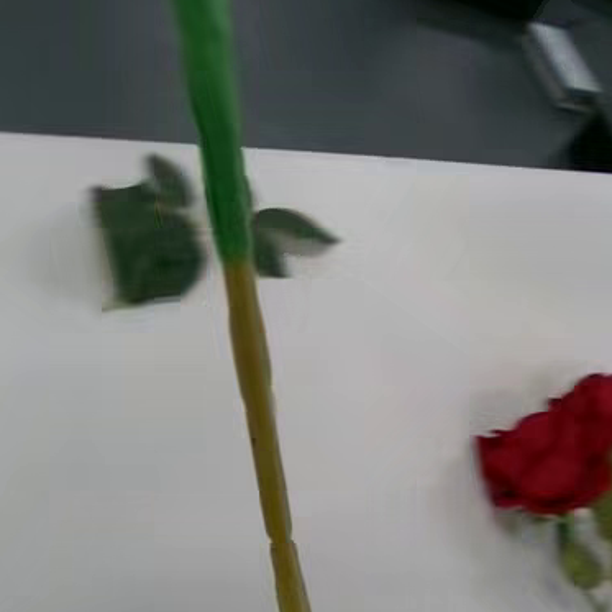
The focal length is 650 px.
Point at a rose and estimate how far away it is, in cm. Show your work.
Location: (566, 456)
Edges: (548, 407), (598, 495)
Apparent size = sqrt((598 - 548)^2 + (495 - 407)^2) = 101 px
Physical size: about 6.6 cm
Distance = focal length * physical size / apparent size = 650 * 6.6 / 101 = 42.5 cm
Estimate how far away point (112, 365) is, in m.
0.384
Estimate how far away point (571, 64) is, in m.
2.636
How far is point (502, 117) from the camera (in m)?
2.373
